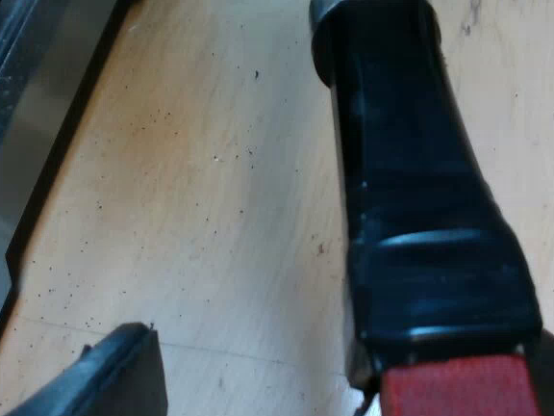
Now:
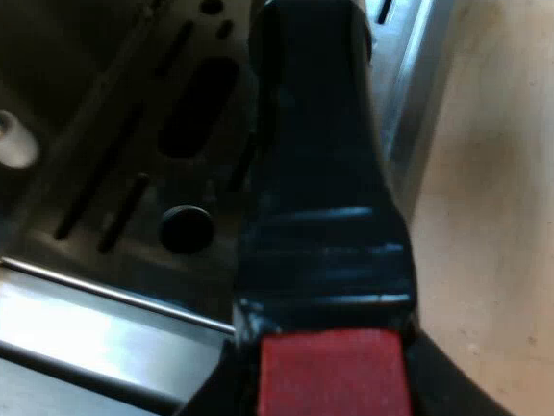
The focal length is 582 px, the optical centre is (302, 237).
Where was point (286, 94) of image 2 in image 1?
moved
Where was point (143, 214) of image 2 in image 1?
out of view
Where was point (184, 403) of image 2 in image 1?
on the gripper
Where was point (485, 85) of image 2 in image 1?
[161, 56]
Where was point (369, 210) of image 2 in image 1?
moved
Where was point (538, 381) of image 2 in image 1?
hidden
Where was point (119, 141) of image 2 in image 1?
out of view
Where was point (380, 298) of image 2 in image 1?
moved
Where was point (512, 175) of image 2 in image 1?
[167, 155]
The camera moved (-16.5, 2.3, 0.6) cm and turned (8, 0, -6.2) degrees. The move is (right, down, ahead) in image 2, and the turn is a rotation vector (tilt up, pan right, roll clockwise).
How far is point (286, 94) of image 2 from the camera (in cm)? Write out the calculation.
In image 1: it moved, so can't triangulate
Estimated depth ~ 10.7 cm
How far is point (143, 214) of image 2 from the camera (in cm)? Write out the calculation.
In image 1: out of view, so can't triangulate
Estimated depth ~ 20.2 cm
